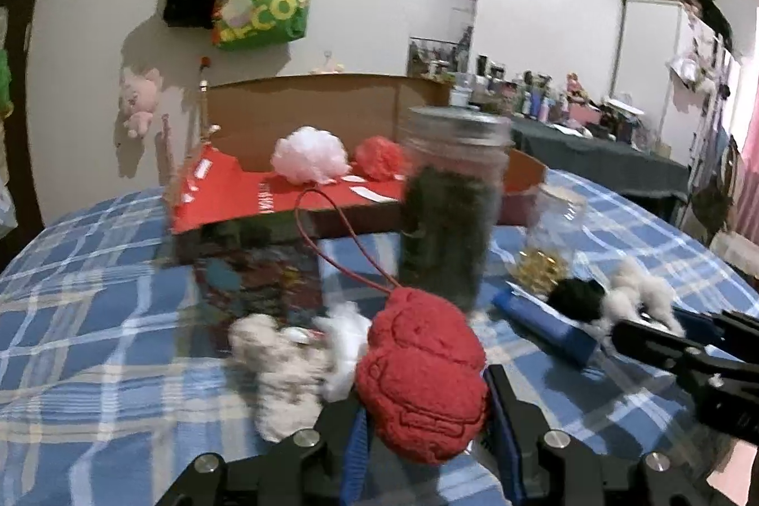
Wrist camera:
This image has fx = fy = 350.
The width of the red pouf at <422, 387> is 3.9 cm.
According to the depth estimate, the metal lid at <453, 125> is 15.1 cm from the camera.
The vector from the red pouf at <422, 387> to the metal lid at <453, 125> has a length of 12.0 cm.
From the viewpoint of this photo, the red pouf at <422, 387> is 9.0 cm away.
